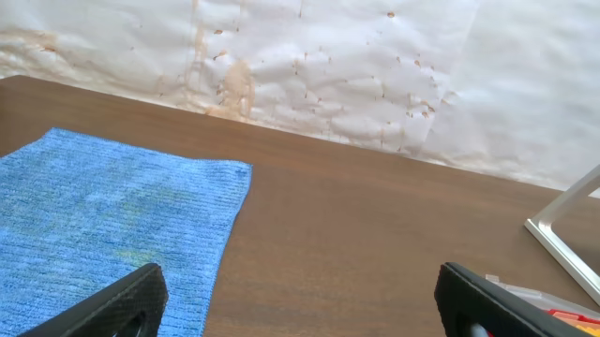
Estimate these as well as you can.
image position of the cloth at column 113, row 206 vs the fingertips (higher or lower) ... higher
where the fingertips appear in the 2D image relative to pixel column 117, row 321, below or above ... above
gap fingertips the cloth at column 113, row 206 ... 31 centimeters
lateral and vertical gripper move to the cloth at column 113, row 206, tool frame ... left by 21 centimeters, then down by 11 centimeters
